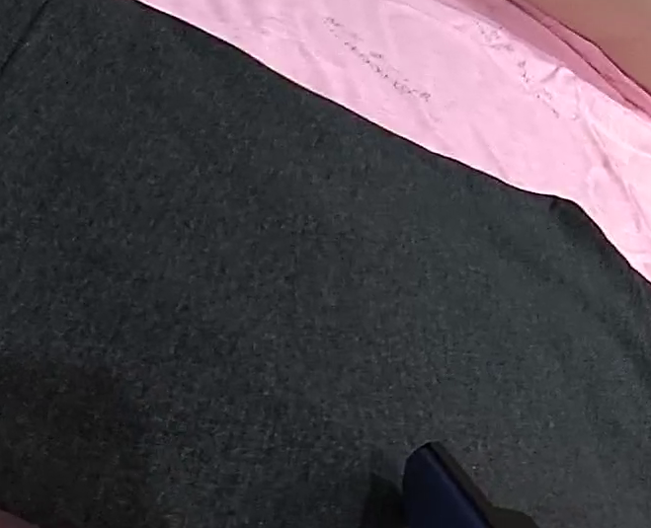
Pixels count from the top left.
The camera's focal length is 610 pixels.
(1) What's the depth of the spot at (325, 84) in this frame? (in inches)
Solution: About 11.3 inches
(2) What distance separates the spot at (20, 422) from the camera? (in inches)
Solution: About 3.8 inches
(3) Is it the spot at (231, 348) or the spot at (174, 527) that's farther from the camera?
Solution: The spot at (231, 348)
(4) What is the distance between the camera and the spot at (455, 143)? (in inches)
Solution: About 12.7 inches
